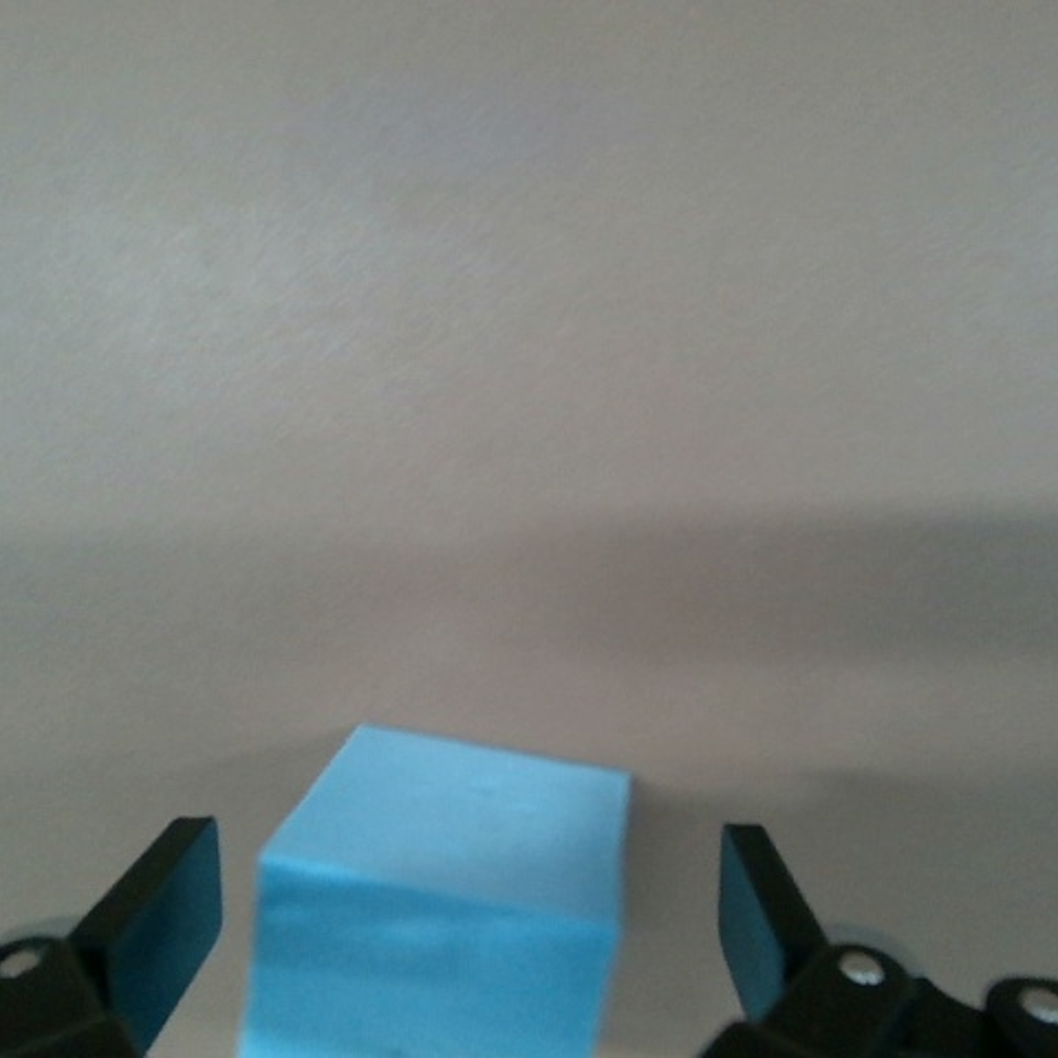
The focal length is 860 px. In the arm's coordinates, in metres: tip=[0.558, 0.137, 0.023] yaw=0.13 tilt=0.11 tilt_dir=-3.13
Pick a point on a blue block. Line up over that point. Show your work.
Blue block: at (441, 904)
Where the gripper would land: (478, 842)
Gap right in the image ≈ -0.002 m
Gap up in the image ≈ 0.003 m
Image right, in the arm's axes = (cos(yaw), sin(yaw)) = (cos(0.13), sin(0.13)) = (0.992, 0.130)
Image up, in the arm's axes = (-sin(yaw), cos(yaw)) = (-0.130, 0.992)
Move = gap right * image right + gap up * image up = -0.002 * (0.992, 0.130) + 0.003 * (-0.130, 0.992) = (-0.002, 0.003) m
Target = tip + move = (0.558, 0.137) + (-0.002, 0.003) = (0.556, 0.140) m
Length of the move = sqrt((-0.002)^2 + 0.003^2) = 0.004 m
Lined up before the move (within 0.02 m)? 0.004 < 0.02, so yes
